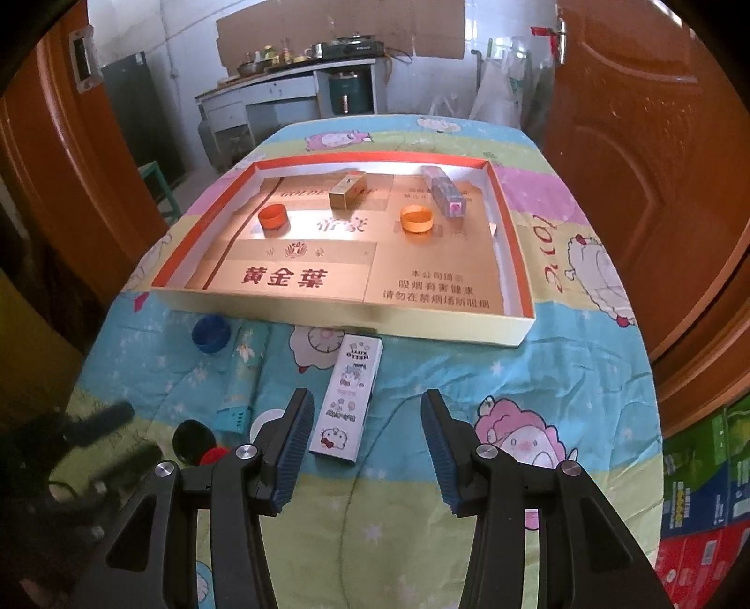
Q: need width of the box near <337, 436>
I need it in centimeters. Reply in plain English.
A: Just about 2.5 centimeters.
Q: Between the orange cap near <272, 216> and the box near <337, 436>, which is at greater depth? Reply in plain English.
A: The orange cap is more distant.
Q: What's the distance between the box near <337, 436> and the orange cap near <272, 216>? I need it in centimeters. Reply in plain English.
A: Straight line: 21.6 centimeters.
